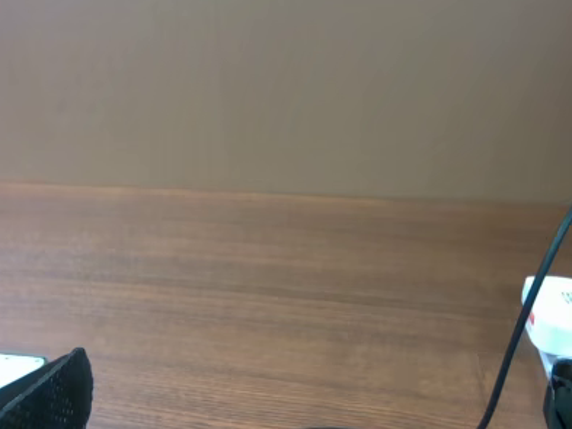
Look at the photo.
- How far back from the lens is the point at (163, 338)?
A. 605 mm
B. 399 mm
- B
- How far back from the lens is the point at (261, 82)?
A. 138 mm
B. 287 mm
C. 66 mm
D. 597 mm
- D
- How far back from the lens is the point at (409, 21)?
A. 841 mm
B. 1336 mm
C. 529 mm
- C
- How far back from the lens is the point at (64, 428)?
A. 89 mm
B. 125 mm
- A
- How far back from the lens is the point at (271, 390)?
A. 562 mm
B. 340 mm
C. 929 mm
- B
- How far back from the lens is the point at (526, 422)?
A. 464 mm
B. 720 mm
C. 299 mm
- C
